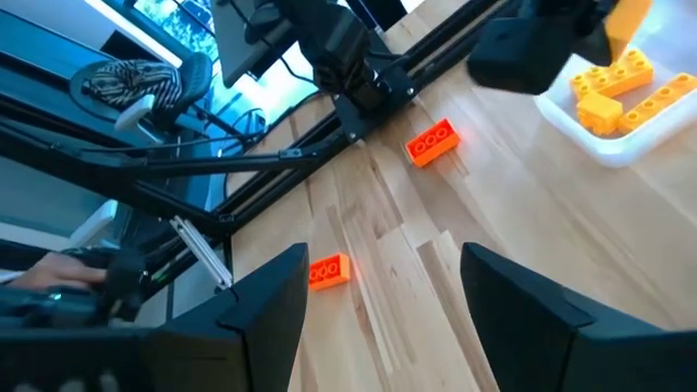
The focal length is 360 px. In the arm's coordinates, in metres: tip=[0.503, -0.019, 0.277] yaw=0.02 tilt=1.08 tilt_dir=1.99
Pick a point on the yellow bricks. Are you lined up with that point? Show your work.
Yellow bricks: at (615, 81)
Spot straight below the gripper: (561, 368)
Offset right in the picture ≈ 0.127 m
Offset up in the picture ≈ 0.247 m
Picture right, in the arm's axes = (cos(yaw), sin(yaw)) = (cos(0.02), sin(0.02)) = (1.000, 0.020)
Picture up, in the arm's axes = (-sin(yaw), cos(yaw)) = (-0.020, 1.000)
Move = offset right · picture right + offset up · picture up = 0.127 · (1.000, 0.020) + 0.247 · (-0.020, 1.000) = (0.122, 0.250) m
New position = tip + move = (0.503, -0.019) + (0.122, 0.250) = (0.625, 0.231) m
Distance to move = √(0.122² + 0.250²) = 0.278 m
Lined up (within 0.02 m)? 0.278 ≥ 0.02, so no
